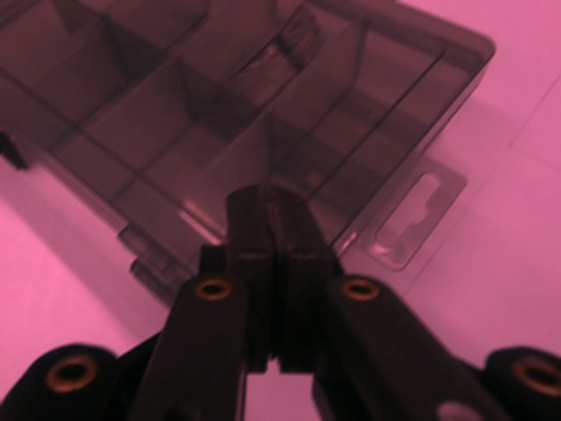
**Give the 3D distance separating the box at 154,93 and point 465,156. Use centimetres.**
13.4

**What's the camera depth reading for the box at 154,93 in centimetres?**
16.9

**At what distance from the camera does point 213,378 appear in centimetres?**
5.3

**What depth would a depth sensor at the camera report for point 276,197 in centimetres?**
10.6

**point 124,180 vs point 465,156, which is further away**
point 465,156

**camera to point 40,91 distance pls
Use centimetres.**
17.5

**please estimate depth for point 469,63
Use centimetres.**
15.8

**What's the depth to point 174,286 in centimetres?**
12.9

